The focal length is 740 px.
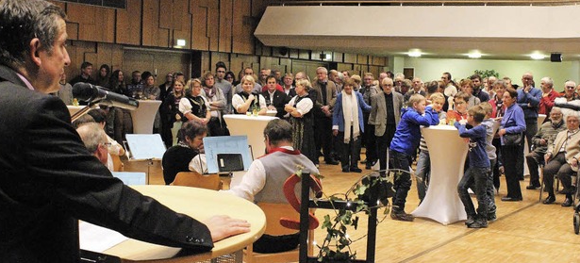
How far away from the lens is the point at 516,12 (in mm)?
14567

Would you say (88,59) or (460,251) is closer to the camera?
(460,251)

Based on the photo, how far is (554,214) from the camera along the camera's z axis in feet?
26.2

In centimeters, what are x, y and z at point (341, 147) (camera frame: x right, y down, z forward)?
(76, 23, 1087)

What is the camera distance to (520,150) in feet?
32.9

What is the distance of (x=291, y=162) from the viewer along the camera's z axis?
13.7 feet

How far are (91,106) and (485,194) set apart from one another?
5.57 meters

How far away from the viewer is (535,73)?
887 inches

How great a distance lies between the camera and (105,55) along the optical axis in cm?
1300

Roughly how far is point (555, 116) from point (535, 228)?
7.24 ft

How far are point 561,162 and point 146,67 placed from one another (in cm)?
835

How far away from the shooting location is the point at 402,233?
6726 mm

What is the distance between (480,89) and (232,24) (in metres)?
6.54

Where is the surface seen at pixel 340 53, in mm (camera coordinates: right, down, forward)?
(1377, -2117, 20061)

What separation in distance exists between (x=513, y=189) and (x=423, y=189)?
1.63 meters

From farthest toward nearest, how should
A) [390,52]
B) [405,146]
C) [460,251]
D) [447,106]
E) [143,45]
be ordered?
[390,52] → [143,45] → [447,106] → [405,146] → [460,251]

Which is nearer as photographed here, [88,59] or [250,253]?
[250,253]

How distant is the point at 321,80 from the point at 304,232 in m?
8.57

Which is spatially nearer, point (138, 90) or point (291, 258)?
point (291, 258)

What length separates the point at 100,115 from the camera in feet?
20.4

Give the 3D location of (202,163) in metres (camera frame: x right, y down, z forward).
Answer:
(-0.63, 0.23, 5.31)

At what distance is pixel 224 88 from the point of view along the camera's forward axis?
11528 millimetres

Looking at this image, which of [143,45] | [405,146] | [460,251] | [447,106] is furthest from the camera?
[143,45]
